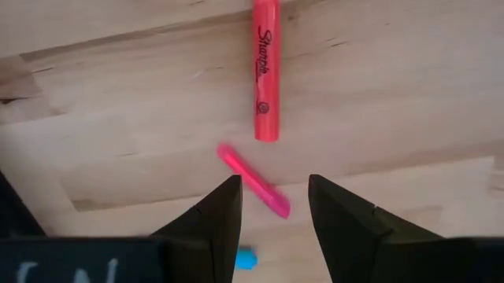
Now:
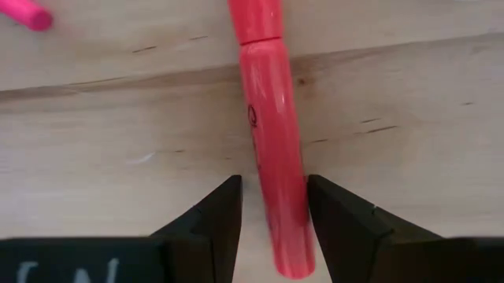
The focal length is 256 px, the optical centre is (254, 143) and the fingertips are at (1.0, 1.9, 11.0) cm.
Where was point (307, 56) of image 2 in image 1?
[294, 1]
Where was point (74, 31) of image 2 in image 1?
out of view
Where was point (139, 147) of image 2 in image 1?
[193, 67]
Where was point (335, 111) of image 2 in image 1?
[310, 35]
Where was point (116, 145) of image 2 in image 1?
[178, 67]
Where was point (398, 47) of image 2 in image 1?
out of view
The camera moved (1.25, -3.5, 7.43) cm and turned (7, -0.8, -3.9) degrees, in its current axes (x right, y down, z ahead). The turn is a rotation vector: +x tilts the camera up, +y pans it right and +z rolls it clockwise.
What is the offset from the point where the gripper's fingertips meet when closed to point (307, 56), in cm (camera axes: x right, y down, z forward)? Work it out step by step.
Same point in image 1: (294, 1)
Lens distortion: small, but the point shifts too little to triangulate reliably
Depth ≈ 9.3 cm
Right of the camera = (x - centre x) × depth / focal length = (307 - 254) × 9.3 / 256 = 1.9 cm
Down from the camera = (y - centre y) × depth / focal length = (56 - 143) × 9.3 / 256 = -3.2 cm
Offset = (right, down, depth) - fingertips = (1.9, -3.2, 9.3) - (1.0, 1.9, 11.0) = (0.9, -5.1, -1.7) cm
Between the fingers? no
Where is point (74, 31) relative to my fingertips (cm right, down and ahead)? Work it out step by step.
Same point in image 1: out of view, so can't triangulate
Depth ≈ 9.3 cm
Right of the camera = (x - centre x) × depth / focal length = (74 - 254) × 9.3 / 256 = -6.5 cm
Down from the camera = (y - centre y) × depth / focal length = (31 - 143) × 9.3 / 256 = -4.1 cm
Offset = (right, down, depth) - fingertips = (-6.5, -4.1, 9.3) - (1.0, 1.9, 11.0) = (-7.5, -6.0, -1.7) cm
Between the fingers? no
